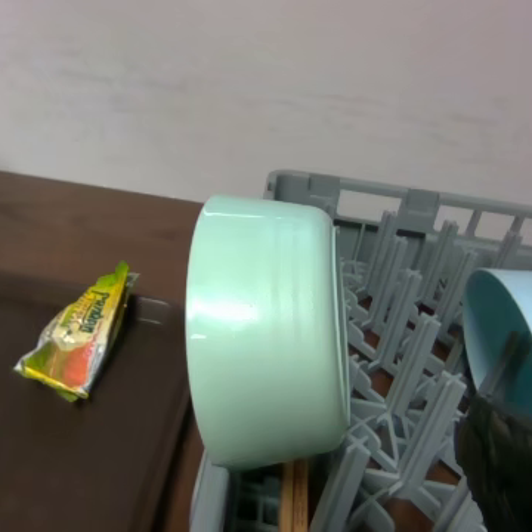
In the left-right direction, the yellow-green snack wrapper is displaced from the claw by eleven centimetres to the left.
The yellow-green snack wrapper lies ahead of the gripper tips, along the gripper axis, by nineteen centimetres.
